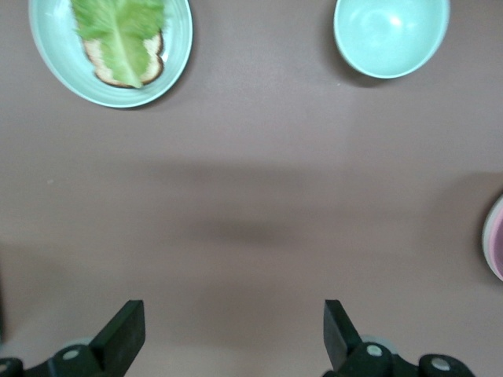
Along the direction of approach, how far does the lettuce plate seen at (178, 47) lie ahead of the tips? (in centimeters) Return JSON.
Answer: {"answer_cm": 25.6}
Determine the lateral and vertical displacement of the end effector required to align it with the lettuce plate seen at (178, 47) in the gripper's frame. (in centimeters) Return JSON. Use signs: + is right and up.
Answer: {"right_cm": -9.0, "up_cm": 23.1}
